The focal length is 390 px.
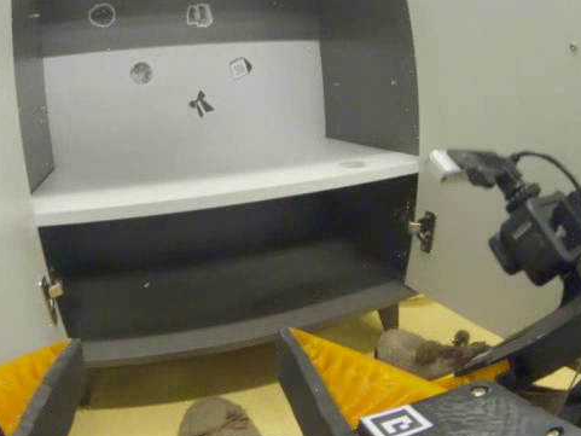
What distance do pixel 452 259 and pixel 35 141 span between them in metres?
0.564

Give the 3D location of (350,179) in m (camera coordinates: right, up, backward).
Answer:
(0.071, 0.048, -0.443)

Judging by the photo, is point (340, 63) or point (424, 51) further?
point (340, 63)

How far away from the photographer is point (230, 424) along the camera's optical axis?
0.405 meters

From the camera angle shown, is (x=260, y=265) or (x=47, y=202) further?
(x=260, y=265)

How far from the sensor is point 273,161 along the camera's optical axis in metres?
0.523

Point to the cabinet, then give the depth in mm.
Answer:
(192,70), 565 mm

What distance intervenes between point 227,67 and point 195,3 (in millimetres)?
137

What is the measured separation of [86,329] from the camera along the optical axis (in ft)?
1.533

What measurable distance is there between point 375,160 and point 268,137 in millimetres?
233

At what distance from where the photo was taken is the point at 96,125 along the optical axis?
0.525 meters

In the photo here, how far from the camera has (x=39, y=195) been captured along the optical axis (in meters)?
0.368

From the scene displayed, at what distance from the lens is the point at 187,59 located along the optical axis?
1.821ft

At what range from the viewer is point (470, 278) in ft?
1.494

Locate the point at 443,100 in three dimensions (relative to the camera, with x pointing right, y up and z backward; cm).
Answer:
(20.1, 14.9, -43.9)

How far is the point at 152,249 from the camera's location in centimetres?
64.0

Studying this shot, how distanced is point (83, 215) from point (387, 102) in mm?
441
